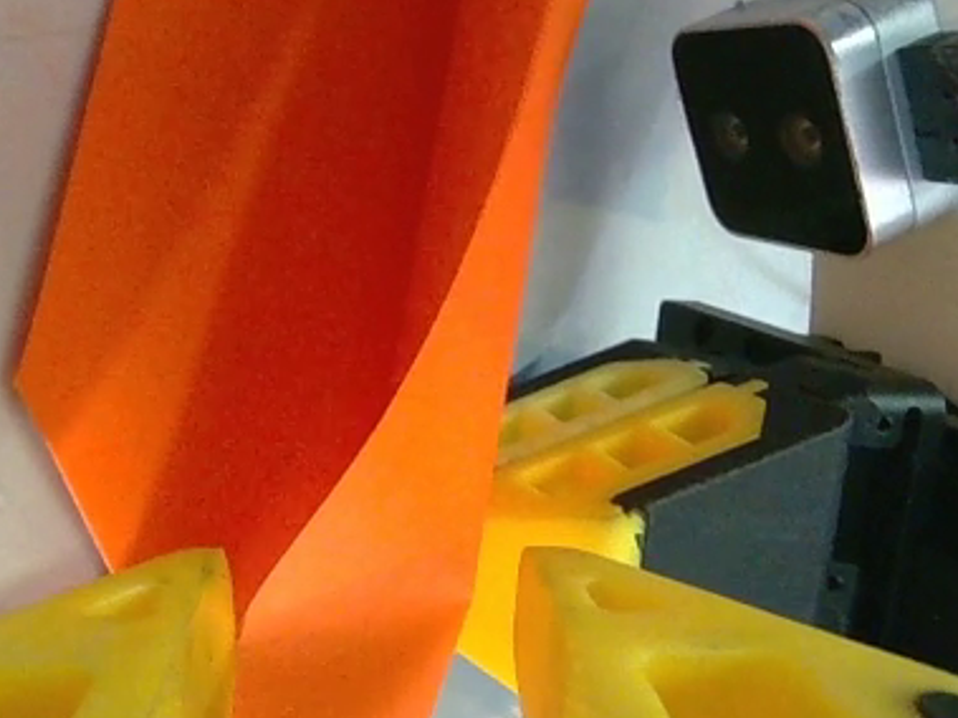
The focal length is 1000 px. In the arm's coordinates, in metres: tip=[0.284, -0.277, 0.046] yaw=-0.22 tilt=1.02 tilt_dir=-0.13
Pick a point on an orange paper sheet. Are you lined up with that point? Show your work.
Orange paper sheet: pixel (264, 367)
Spot straight below the gripper: (153, 504)
Offset right in the image ≈ 0.017 m
Offset up in the image ≈ 0.009 m
Image right, in the arm's axes = (cos(yaw), sin(yaw)) = (cos(-0.22), sin(-0.22)) = (0.976, -0.218)
Image up, in the arm's axes = (-sin(yaw), cos(yaw)) = (0.218, 0.976)
Move = offset right × image right + offset up × image up = 0.017 × (0.976, -0.218) + 0.009 × (0.218, 0.976) = (0.019, 0.005) m
Target = tip + move = (0.284, -0.277) + (0.019, 0.005) = (0.303, -0.272) m
Distance to move = √(0.019² + 0.005²) = 0.01965 m
Lined up (within 0.02 m)? 0.01965 < 0.02, so yes
